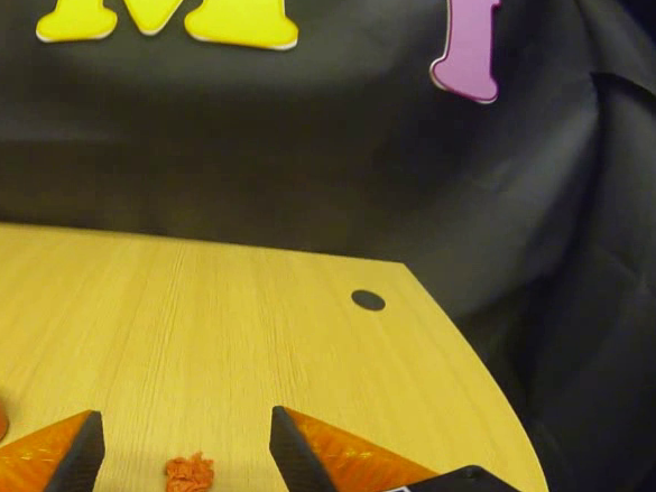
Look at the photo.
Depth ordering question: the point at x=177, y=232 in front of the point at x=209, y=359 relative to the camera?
No.
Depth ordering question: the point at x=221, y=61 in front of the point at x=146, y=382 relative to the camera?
No.
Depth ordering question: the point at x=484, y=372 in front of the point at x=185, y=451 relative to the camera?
No.
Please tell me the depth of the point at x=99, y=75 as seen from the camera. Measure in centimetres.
It's about 39.6 cm away.
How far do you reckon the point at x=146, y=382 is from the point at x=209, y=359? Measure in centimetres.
My estimate is 8.6 cm.
